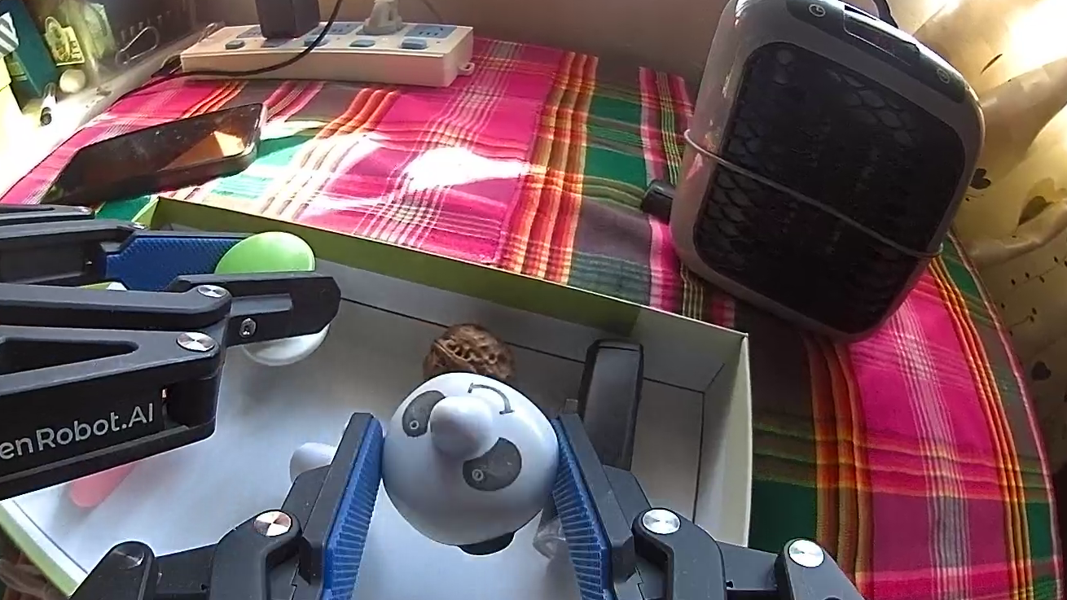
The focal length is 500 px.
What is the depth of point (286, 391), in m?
0.168
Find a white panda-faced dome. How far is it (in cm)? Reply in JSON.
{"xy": [472, 464], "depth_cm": 10.2}
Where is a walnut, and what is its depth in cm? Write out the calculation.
Position in the image: (468, 352)
Edge pixels: (429, 350), (511, 353)
Apparent size = sqrt((511 - 429)^2 + (353 - 350)^2) = 82 px
Real size ≈ 2.5 cm
Distance = focal length * real size / apparent size = 500 * 2.5 / 82 = 15.2 cm
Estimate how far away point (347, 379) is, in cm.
17.1
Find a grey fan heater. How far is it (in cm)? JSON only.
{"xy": [826, 159], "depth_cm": 13.5}
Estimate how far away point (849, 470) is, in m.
0.142
